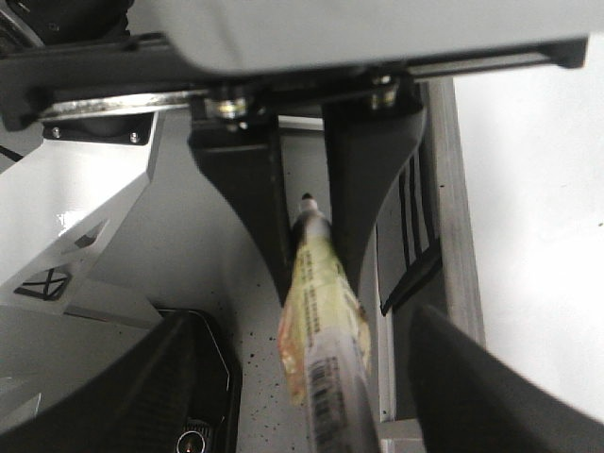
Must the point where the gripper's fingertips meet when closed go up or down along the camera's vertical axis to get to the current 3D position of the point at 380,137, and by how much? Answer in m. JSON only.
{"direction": "up", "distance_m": 0.052}

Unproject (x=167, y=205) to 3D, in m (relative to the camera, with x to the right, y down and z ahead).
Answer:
(-0.365, -0.030, 1.224)

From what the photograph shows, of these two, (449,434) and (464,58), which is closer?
(449,434)

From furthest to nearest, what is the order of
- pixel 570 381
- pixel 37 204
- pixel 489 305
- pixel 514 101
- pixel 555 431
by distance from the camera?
pixel 37 204, pixel 514 101, pixel 489 305, pixel 570 381, pixel 555 431

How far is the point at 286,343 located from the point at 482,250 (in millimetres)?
188

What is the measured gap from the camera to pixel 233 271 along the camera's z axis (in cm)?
115.3

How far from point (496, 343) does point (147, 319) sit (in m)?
0.689

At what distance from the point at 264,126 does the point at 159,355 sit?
58 mm

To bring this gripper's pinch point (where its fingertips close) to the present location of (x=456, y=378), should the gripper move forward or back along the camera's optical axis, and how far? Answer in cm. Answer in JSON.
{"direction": "back", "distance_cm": 3.1}

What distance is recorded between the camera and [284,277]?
147mm

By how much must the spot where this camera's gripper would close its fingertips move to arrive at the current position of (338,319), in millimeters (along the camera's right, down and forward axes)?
(8, -6, 0)

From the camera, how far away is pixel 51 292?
1.662 ft

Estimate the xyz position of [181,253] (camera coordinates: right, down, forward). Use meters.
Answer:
(-0.313, 0.093, 1.167)

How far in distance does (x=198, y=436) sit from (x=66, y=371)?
14.24 inches

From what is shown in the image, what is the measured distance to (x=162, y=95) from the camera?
0.122 meters

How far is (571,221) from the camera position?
247 mm

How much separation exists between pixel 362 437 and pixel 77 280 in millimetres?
496

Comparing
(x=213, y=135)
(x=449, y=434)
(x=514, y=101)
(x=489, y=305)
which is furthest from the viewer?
(x=514, y=101)

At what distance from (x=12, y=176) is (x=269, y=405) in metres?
0.769

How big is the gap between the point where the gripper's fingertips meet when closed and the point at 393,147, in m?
0.054

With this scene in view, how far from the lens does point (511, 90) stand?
30.2 centimetres

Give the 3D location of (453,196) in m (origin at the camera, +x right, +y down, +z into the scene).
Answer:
(0.097, -0.013, 0.305)

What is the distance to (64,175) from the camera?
0.425 m

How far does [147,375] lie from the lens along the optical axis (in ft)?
0.271

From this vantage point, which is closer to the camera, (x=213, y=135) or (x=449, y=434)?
(x=449, y=434)

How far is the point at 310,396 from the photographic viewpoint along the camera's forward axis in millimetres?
103

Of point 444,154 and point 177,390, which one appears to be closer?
point 177,390
